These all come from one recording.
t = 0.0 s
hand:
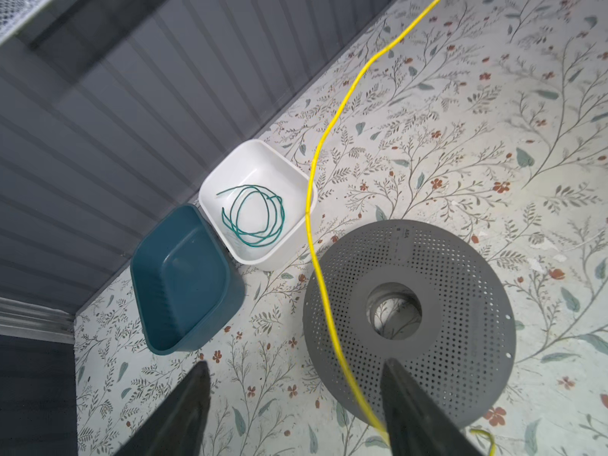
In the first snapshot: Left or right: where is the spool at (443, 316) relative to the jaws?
The spool at (443, 316) lies to the gripper's right.
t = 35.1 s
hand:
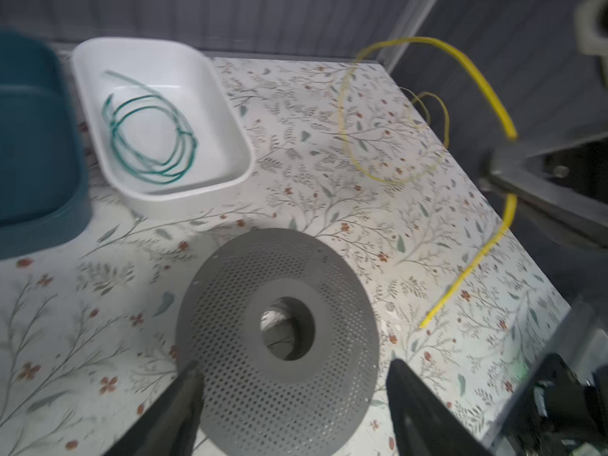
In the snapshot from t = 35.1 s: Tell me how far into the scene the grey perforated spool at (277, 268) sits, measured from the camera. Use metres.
The grey perforated spool at (277, 268) appears at a camera distance of 0.268 m.
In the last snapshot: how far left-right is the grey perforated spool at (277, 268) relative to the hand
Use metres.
With respect to the gripper tips, the lateral displacement of the grey perforated spool at (277, 268) is 0.016 m left.
